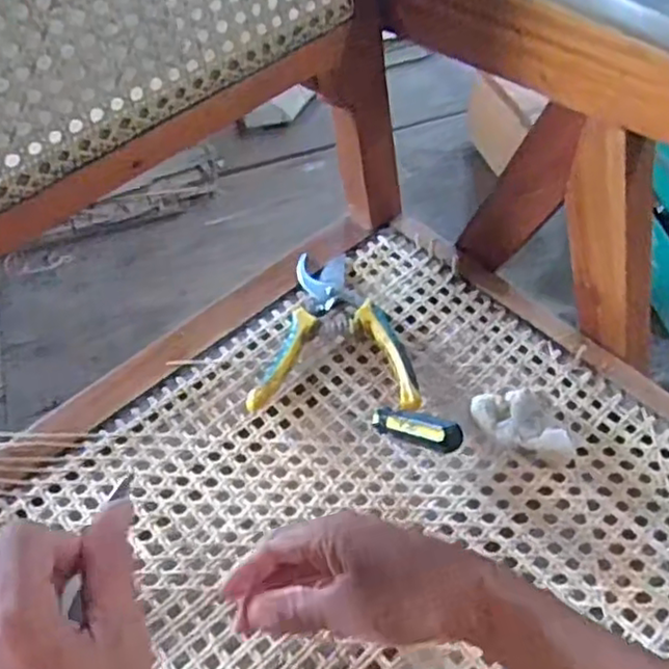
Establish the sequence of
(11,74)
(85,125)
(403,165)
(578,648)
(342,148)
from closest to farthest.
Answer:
1. (578,648)
2. (11,74)
3. (85,125)
4. (342,148)
5. (403,165)

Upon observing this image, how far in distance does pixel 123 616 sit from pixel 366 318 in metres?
0.370

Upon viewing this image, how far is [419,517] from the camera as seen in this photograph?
0.528 m

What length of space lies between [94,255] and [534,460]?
98.2 cm

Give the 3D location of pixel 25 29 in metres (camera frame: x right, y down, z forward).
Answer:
(-0.177, -0.174, 0.403)

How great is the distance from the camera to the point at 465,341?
0.619 metres

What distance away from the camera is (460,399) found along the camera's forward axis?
587 mm

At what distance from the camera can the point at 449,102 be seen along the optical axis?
1473 mm

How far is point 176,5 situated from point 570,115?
277 mm

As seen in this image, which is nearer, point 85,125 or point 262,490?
point 85,125

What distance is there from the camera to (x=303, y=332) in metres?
0.608

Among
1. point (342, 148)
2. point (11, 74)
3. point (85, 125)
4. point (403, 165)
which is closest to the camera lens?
point (11, 74)

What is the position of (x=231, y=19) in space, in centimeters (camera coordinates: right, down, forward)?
(-7.1, -21.7, 48.5)

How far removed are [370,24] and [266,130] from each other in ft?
3.177

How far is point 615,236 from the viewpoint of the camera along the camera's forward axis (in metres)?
0.526

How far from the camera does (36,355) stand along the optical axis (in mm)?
1179

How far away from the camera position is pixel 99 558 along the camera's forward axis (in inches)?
11.99

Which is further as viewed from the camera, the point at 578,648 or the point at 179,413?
the point at 179,413

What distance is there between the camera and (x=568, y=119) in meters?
0.498

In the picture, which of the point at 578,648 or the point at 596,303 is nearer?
the point at 578,648

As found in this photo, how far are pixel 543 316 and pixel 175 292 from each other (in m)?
0.765

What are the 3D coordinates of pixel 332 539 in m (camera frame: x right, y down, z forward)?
(-0.001, 0.119, 0.408)

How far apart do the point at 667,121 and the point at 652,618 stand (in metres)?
0.327
